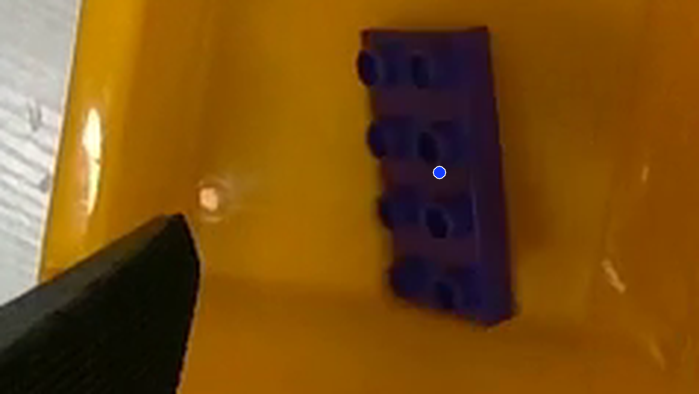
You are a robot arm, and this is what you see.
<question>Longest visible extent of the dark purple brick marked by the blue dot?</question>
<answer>0.062 m.</answer>
